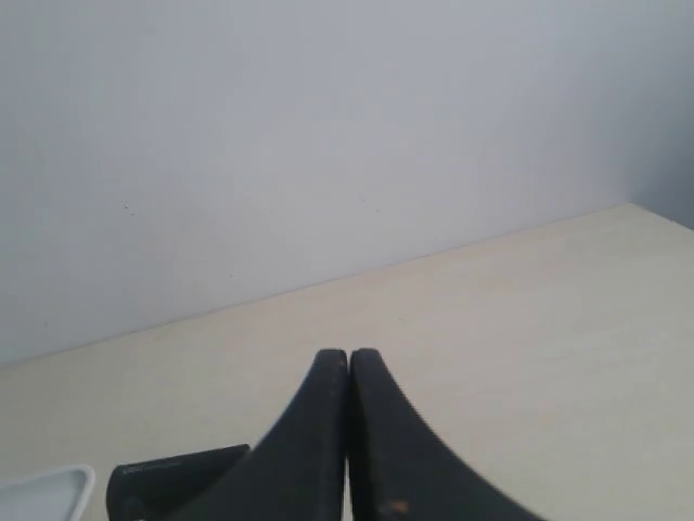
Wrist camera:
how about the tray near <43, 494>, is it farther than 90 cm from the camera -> No.
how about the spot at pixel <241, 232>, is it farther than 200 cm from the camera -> No.
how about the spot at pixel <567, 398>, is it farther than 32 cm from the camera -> Yes.
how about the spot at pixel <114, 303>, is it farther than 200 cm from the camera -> No.
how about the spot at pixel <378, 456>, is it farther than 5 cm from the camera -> Yes.
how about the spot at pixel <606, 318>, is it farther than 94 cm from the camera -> No.
